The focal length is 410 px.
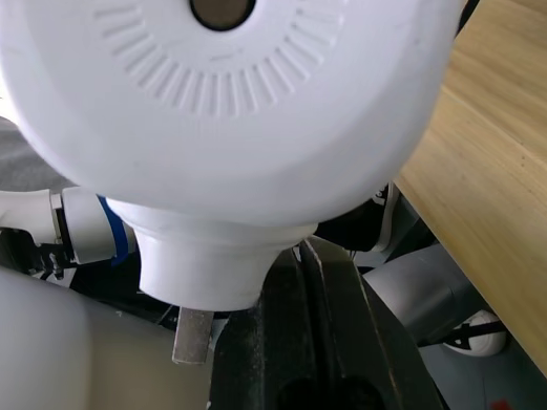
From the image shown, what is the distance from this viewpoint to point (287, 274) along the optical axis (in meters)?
0.073

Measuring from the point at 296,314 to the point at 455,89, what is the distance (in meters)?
0.357

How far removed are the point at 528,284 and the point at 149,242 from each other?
307 millimetres

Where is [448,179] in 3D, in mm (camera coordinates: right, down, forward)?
(152, -22, 359)

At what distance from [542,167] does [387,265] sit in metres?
0.247

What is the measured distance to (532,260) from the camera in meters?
0.291

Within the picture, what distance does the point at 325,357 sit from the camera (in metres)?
0.062

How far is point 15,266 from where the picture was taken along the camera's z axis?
0.287 m

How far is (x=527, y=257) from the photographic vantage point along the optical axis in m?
0.294

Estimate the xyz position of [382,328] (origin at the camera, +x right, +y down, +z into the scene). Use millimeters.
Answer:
(17, 20, 65)

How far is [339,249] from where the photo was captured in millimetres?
79

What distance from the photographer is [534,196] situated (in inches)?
11.59

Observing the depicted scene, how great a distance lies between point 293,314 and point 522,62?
13.24 inches

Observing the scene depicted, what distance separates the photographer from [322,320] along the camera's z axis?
0.216 feet

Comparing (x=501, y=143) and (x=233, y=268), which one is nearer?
(x=233, y=268)

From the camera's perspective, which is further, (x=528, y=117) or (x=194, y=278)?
(x=528, y=117)

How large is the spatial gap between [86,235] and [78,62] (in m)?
0.271

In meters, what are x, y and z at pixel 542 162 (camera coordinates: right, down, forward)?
(0.190, -0.030, 0.293)

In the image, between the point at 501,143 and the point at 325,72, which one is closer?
the point at 325,72

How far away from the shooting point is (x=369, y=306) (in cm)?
6.8

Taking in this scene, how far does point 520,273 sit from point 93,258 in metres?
0.313
